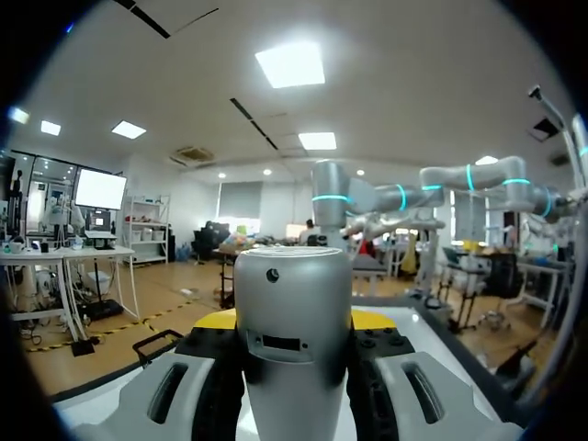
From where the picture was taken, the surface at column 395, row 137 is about 2.7m away.
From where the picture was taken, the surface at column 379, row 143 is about 3.0m away.
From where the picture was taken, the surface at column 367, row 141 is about 3.0m away.
